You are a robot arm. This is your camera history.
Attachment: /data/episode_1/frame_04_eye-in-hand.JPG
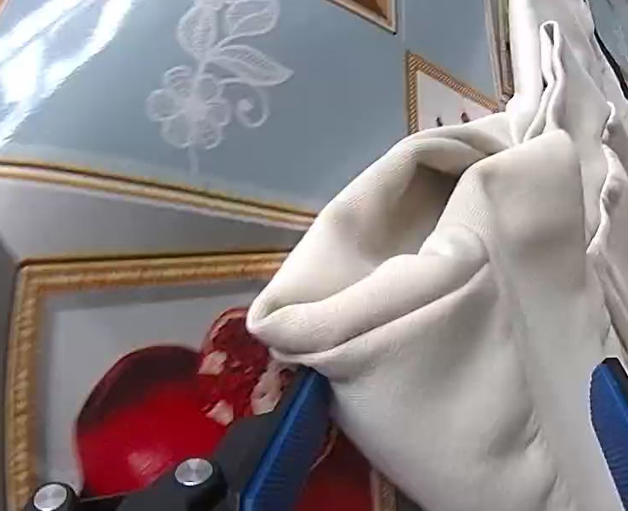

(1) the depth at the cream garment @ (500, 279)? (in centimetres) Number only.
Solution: 14.5
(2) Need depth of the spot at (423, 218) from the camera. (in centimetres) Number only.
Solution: 16.1
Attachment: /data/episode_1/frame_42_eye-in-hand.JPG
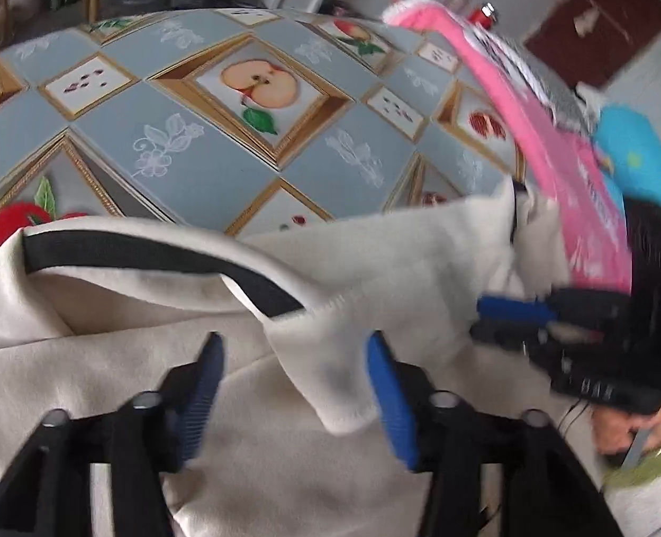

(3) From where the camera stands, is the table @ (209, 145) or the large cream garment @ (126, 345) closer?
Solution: large cream garment
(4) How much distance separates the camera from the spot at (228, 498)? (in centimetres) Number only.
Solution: 10.5
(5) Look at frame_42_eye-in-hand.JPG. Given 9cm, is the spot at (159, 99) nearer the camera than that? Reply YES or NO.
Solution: NO
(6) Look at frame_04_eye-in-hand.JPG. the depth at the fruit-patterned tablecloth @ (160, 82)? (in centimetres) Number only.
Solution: 12.2
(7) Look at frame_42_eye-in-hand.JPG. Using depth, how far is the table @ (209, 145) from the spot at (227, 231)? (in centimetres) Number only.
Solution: 6.6
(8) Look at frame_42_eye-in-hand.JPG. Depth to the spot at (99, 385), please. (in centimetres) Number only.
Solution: 10.2
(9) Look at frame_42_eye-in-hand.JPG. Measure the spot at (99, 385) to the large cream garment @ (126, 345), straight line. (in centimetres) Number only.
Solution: 2.2
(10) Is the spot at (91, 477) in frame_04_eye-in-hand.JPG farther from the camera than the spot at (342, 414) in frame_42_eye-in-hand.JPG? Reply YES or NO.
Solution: NO
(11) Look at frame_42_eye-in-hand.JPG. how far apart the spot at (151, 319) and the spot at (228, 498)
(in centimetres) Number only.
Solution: 8.6
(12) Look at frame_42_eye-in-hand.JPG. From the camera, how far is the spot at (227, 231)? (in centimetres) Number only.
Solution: 17.6
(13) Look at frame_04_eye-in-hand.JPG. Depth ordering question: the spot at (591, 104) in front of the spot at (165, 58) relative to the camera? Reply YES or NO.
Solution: NO
